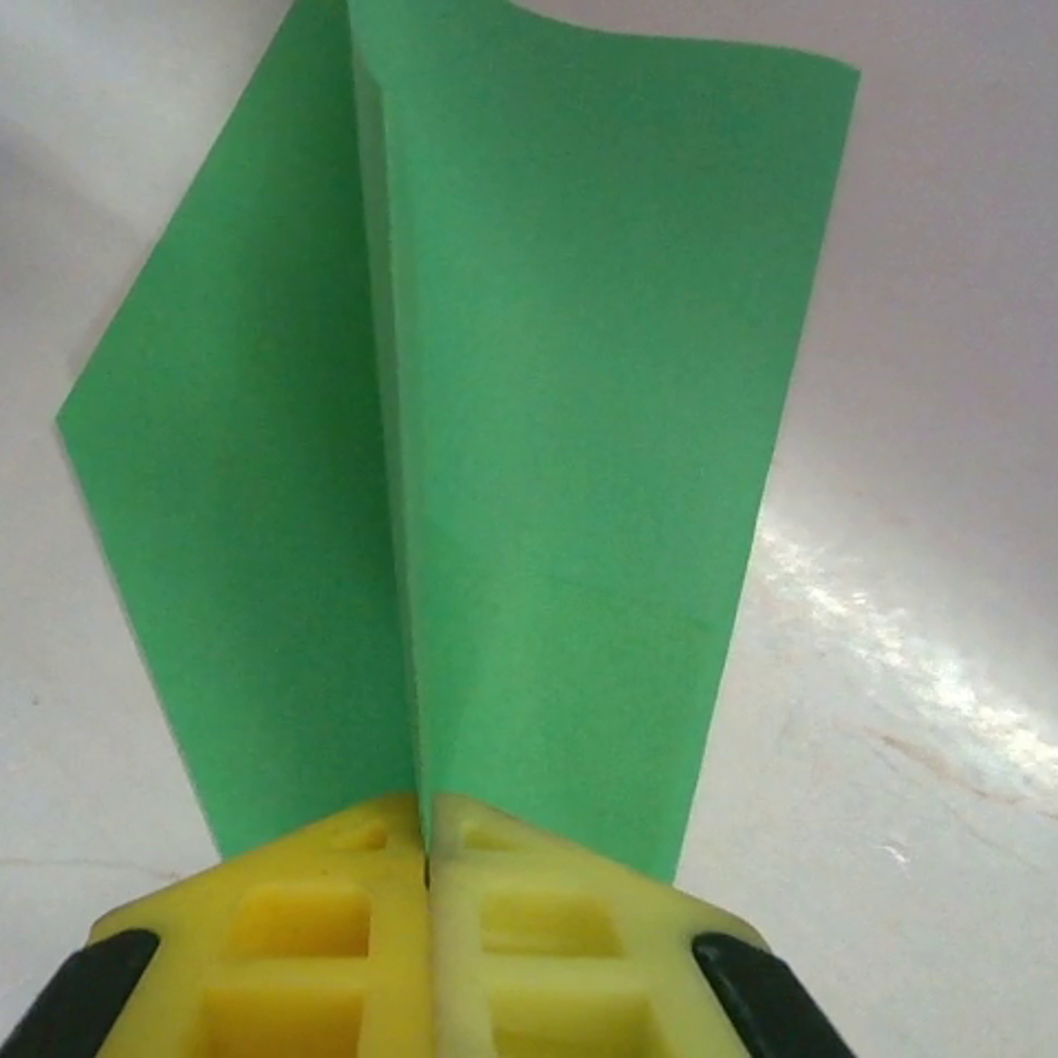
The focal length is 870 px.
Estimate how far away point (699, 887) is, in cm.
10.3
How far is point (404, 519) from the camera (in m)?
0.12
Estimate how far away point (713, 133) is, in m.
0.14
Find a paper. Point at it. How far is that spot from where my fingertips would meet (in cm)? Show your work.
Where the fingertips would meet: pixel (426, 838), depth ≈ 9.4 cm
Paper: pixel (479, 607), depth ≈ 11.5 cm
Forward = object depth - fingertip depth = 11.5 - 9.4 = 2.1 cm
Right of the fingertips ≈ 0.7 cm
Down from the fingertips ≈ -2.3 cm
Distance = √(forward² + right² + down²) = √(2.1² + 0.7² + (-2.3)²) = 3.2 cm
